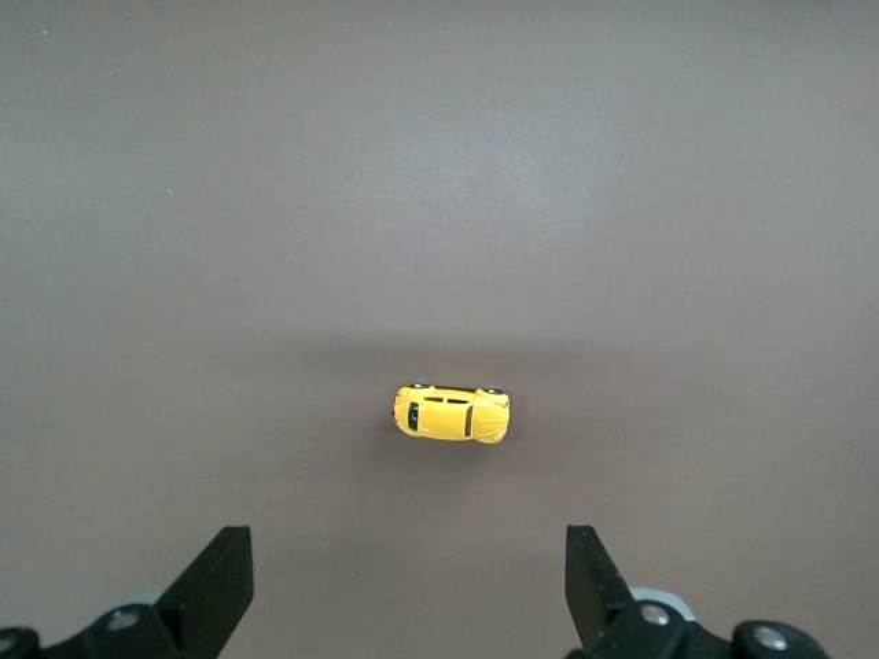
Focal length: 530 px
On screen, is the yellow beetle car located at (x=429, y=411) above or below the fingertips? Above
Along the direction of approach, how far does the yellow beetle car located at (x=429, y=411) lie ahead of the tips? Around 11.9 inches
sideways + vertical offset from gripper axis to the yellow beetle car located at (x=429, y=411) 0.1 inches left and 1.2 inches down
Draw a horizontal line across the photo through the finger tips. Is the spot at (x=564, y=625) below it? Yes
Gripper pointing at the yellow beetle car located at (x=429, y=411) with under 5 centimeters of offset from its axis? Yes
